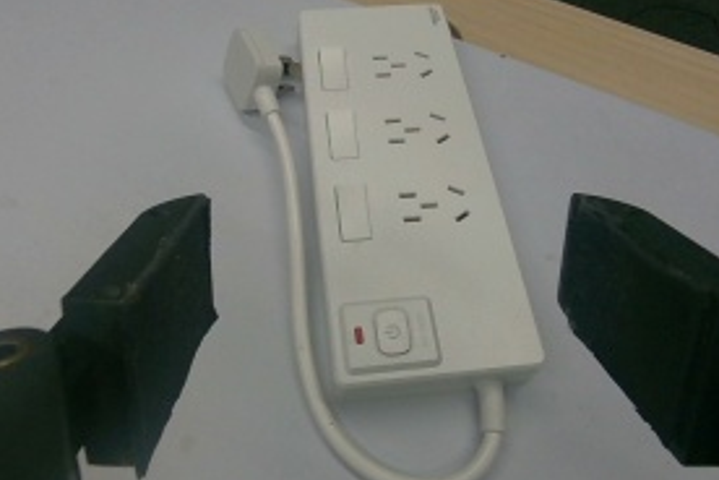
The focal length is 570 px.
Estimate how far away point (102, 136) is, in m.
0.31
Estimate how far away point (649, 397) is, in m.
0.08
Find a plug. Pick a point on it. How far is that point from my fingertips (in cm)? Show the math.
Where the fingertips would meet: pixel (380, 230), depth ≈ 11.2 cm
Plug: pixel (253, 61), depth ≈ 29.2 cm
Ahead = object depth − fingertip depth = 29.2 − 11.2 = 18.0 cm
Right of the fingertips ≈ -5.1 cm
Down from the fingertips ≈ -7.7 cm
Total distance = √(ahead² + right² + down²) = √(18.0² + (-5.1)² + (-7.7)²) = 20.2 cm
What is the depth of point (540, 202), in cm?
29.4
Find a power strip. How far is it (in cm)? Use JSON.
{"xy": [425, 311], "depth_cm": 23.3}
